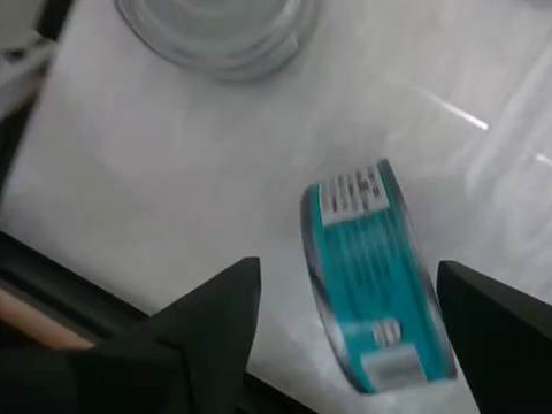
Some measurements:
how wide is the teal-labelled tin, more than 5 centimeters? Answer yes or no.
no
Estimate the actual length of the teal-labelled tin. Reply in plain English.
Approximately 6.9 centimeters.
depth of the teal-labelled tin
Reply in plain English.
10.4 centimeters.
